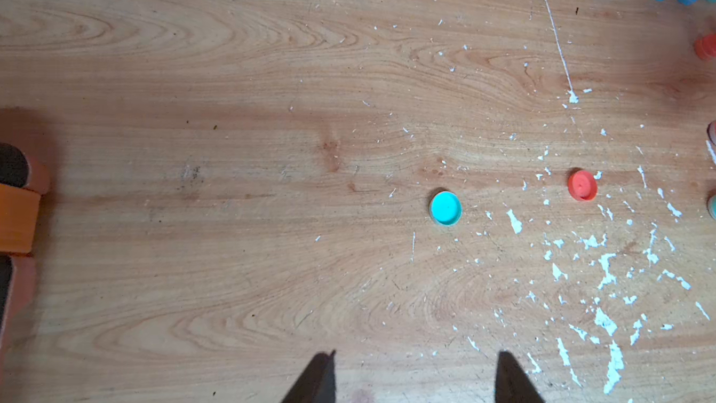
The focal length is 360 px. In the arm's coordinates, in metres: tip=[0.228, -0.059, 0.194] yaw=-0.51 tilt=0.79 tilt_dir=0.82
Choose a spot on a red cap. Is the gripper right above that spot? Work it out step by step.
Red cap: at (581, 180)
Spot straight below the gripper: (351, 315)
Error right in the picture ≈ 0.207 m
Error up in the picture ≈ 0.107 m
Picture right, in the arm's axes = (cos(yaw), sin(yaw)) = (cos(-0.51), sin(-0.51)) = (0.873, -0.488)
Picture up, in the arm's axes = (-sin(yaw), cos(yaw)) = (0.488, 0.873)
Move = error right * picture right + error up * picture up = 0.207 * (0.873, -0.488) + 0.107 * (0.488, 0.873) = (0.233, -0.008) m
Target = tip + move = (0.228, -0.059) + (0.233, -0.008) = (0.461, -0.067) m
Length of the move = sqrt(0.233^2 + (-0.008)^2) = 0.233 m
Lined up (within 0.02 m)? 0.233 >= 0.02, so no
